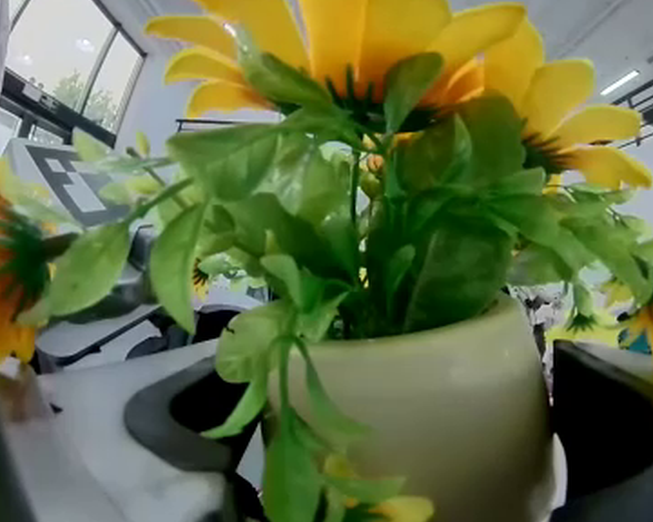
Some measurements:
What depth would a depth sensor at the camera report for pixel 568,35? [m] 2.48
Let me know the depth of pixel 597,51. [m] 2.44
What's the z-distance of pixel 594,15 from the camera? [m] 1.86
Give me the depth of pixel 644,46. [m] 1.71
